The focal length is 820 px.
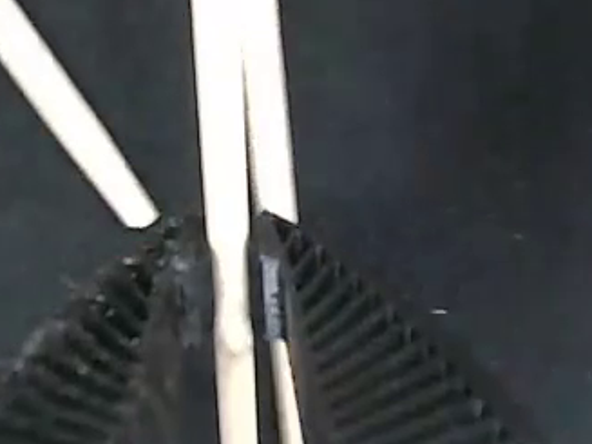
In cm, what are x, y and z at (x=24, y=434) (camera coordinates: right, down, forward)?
(-2.8, 2.2, 8.9)

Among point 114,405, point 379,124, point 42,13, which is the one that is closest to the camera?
point 114,405

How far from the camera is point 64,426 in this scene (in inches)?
3.56

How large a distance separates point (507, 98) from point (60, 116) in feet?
0.276

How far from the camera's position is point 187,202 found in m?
0.144

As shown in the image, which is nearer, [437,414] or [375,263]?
[437,414]

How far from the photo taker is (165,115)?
136mm

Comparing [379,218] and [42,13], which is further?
[379,218]

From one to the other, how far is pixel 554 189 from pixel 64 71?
0.332 feet

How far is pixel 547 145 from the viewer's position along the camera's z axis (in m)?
0.166

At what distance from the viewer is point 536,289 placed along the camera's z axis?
179 millimetres

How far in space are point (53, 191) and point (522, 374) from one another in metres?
0.110

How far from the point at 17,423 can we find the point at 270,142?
6.8 centimetres

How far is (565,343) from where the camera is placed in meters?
0.188

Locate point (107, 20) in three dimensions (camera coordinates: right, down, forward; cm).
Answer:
(-3.0, -3.2, 12.8)

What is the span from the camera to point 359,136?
151 mm

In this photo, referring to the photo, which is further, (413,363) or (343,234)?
(343,234)

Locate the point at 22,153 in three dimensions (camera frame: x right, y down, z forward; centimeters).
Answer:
(-4.4, -1.1, 13.1)

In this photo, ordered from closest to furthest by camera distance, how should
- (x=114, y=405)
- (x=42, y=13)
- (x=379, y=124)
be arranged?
1. (x=114, y=405)
2. (x=42, y=13)
3. (x=379, y=124)

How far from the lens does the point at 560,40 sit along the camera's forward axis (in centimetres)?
15.8

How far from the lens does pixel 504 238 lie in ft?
0.562

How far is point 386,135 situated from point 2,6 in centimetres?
7.1

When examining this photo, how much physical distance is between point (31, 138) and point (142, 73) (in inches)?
0.80
